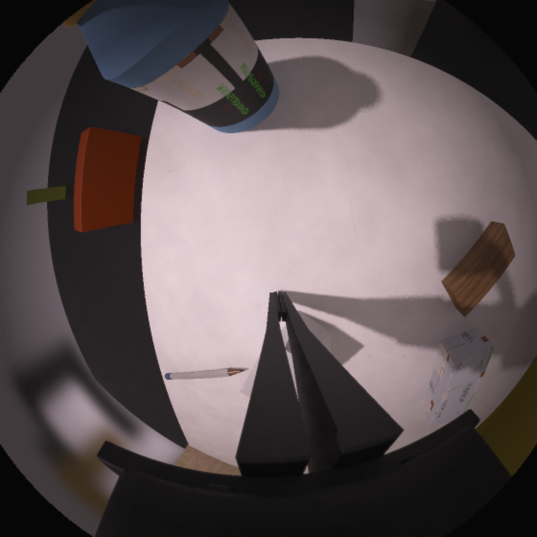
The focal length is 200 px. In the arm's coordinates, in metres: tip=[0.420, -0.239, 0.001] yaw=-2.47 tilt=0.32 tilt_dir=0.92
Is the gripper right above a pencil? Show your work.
Pencil: pixel (203, 374)
Where the gripper would land: (279, 292)
Gap right in the image ≈ -0.081 m
Gap up in the image ≈ -0.112 m
Image right, in the arm's axes = (cos(yaw), sin(yaw)) = (cos(-2.47), sin(-2.47)) = (-0.783, -0.622)
Image up, in the arm's axes = (-sin(yaw), cos(yaw)) = (0.622, -0.783)
Move = gap right · image right + gap up · image up = -0.081 · (-0.783, -0.622) + (-0.112) · (0.622, -0.783) = (-0.006, 0.138) m
Target = tip + move = (0.420, -0.239) + (-0.006, 0.138) = (0.414, -0.101) m
Distance to move = √((-0.006)² + 0.138²) = 0.138 m
Lined up (within 0.02 m)? 0.138 ≥ 0.02, so no
